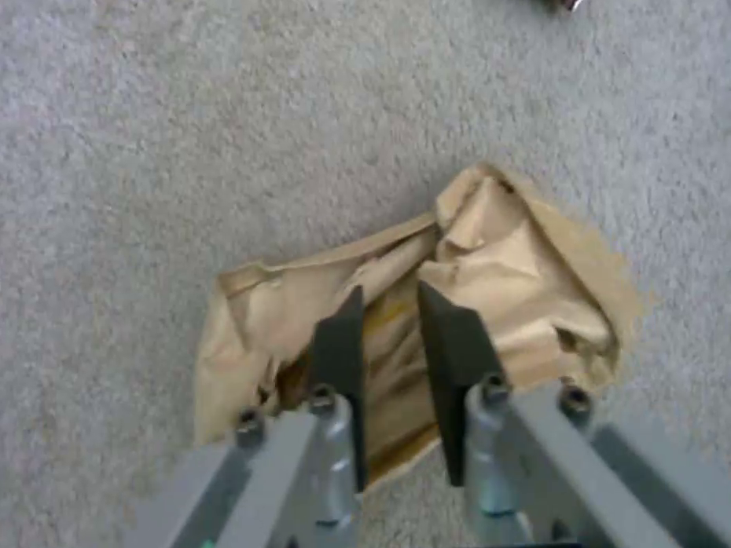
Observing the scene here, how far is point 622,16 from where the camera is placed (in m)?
0.203

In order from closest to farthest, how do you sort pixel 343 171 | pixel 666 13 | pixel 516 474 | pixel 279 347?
pixel 516 474 → pixel 279 347 → pixel 343 171 → pixel 666 13

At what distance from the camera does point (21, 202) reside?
0.152 metres

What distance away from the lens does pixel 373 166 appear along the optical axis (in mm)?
175

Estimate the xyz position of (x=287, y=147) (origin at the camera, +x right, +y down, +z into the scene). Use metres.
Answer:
(-0.035, -0.042, 0.170)

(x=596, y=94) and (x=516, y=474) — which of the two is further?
(x=596, y=94)

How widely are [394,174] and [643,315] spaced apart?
0.433 ft

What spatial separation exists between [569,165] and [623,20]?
7.2 cm

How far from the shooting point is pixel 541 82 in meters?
0.192

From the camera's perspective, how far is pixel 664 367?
186 mm

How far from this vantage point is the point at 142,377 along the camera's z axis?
15.3 centimetres

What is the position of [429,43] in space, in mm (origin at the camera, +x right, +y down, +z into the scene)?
(31, -83, 185)

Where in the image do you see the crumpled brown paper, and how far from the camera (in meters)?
(527, 280), 0.151 meters

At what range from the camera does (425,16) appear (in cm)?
18.6

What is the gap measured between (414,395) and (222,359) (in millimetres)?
72

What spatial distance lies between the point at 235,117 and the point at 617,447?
160 mm

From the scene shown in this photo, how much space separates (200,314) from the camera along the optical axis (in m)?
0.158

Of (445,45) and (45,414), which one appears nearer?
(45,414)
